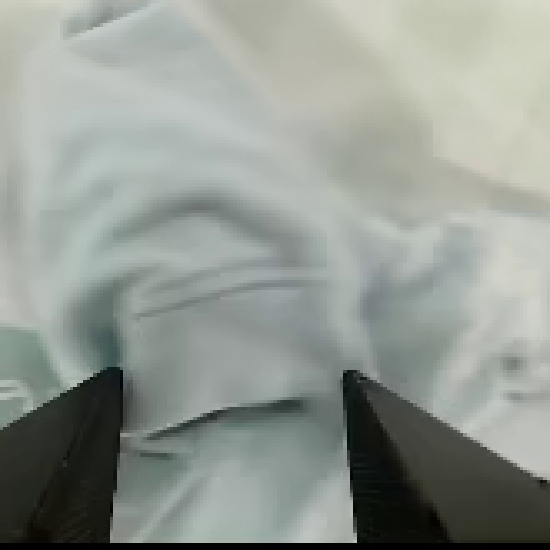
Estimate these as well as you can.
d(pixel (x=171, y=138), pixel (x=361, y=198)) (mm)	73
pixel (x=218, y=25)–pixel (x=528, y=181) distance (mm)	149
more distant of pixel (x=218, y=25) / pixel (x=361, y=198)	pixel (x=361, y=198)
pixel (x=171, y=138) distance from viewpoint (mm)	220
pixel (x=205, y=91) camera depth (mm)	221
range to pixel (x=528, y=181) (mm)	307
